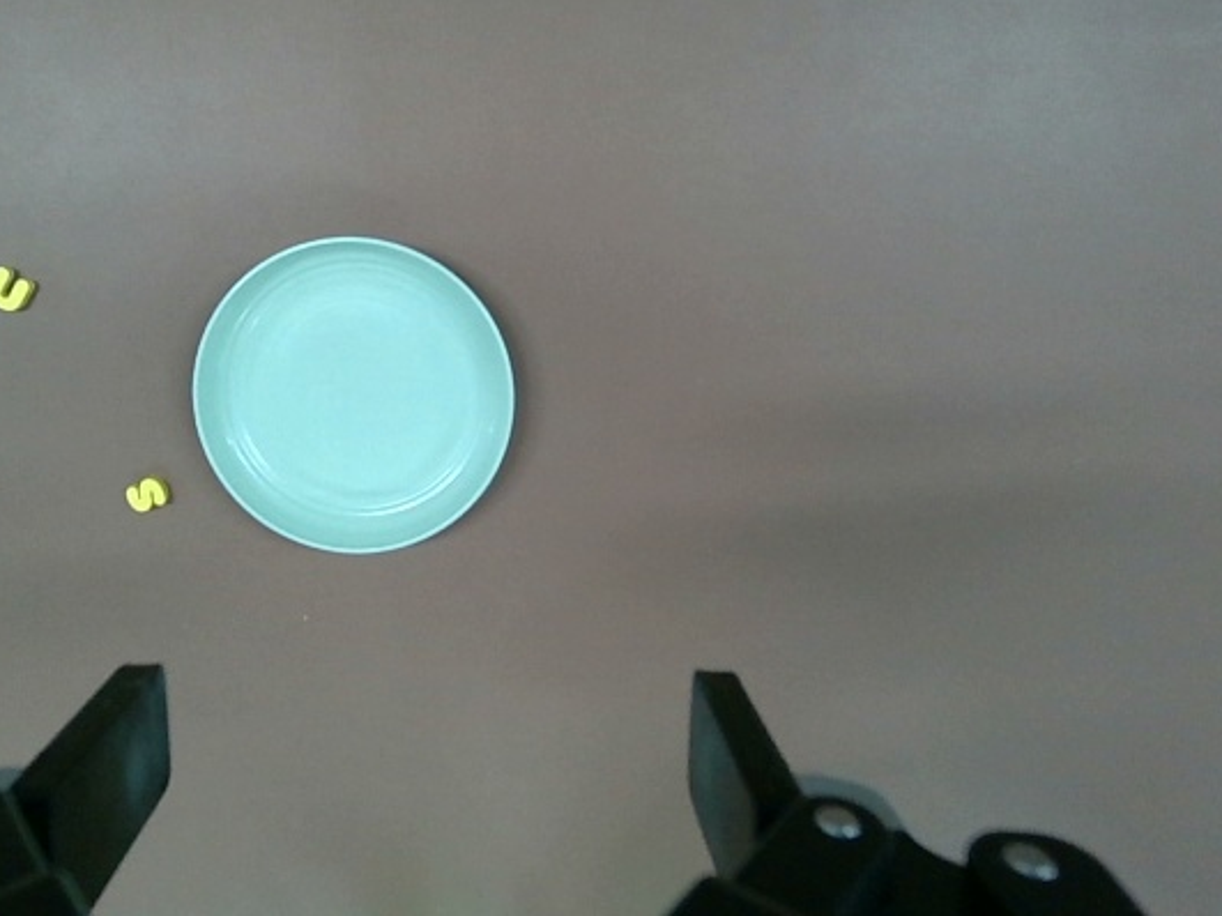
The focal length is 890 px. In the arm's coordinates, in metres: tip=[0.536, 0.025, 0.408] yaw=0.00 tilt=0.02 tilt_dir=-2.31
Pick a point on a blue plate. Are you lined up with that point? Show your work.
Blue plate: pixel (355, 387)
Going straight down, the gripper lands at: (482, 378)
Offset right in the picture ≈ -0.081 m
Offset up in the picture ≈ -0.007 m
Picture right, in the arm's axes = (cos(yaw), sin(yaw)) = (cos(0.00), sin(0.00)) = (1.000, 0.000)
Picture up, in the arm's axes = (-sin(yaw), cos(yaw)) = (0.000, 1.000)
Move = offset right * picture right + offset up * picture up = -0.081 * (1.000, 0.000) + (-0.007) * (0.000, 1.000) = (-0.081, -0.007) m
Target = tip + move = (0.536, 0.025) + (-0.081, -0.007) = (0.455, 0.018) m
Distance to move = sqrt((-0.081)^2 + (-0.007)^2) = 0.081 m
Lined up (within 0.02 m)? 0.081 >= 0.02, so no
